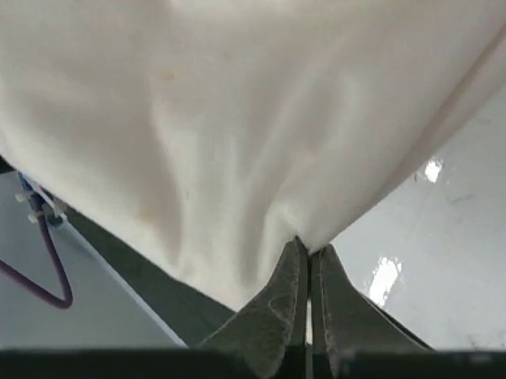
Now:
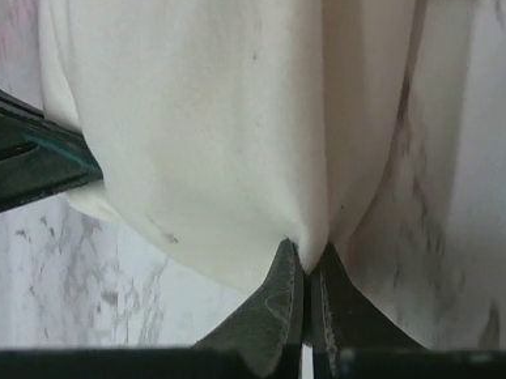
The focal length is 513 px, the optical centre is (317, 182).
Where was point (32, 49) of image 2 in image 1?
out of view
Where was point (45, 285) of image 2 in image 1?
out of view
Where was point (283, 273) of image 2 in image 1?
on the gripper
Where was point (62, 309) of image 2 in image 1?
out of view
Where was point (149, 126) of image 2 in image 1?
out of view
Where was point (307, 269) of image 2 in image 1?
on the gripper
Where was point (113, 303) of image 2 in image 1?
out of view
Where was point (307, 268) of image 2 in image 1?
on the gripper
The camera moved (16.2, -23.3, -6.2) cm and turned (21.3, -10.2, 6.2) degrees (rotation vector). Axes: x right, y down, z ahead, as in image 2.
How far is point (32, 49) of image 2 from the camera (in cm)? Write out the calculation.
In image 1: out of view, so can't triangulate
Depth ≈ 37.4 cm
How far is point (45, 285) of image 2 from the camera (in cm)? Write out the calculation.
In image 1: out of view, so can't triangulate
Depth ≈ 39.3 cm
